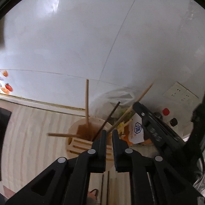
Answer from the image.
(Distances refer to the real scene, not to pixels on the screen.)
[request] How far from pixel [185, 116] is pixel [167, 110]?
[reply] I'd say 26.2 cm.
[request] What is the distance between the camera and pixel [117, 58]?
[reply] It's 23.9 cm away.
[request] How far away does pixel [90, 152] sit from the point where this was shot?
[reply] Close to 7.2 cm.
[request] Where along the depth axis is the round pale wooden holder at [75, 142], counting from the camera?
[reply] The depth is 20.4 cm.
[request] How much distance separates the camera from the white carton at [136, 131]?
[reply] Roughly 32.2 cm from the viewpoint.
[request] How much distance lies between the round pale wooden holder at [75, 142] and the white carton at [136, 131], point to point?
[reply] approx 22.2 cm
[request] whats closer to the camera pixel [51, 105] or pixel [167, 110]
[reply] Closer: pixel [167, 110]
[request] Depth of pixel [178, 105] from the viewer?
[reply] Somewhere near 38.6 cm.
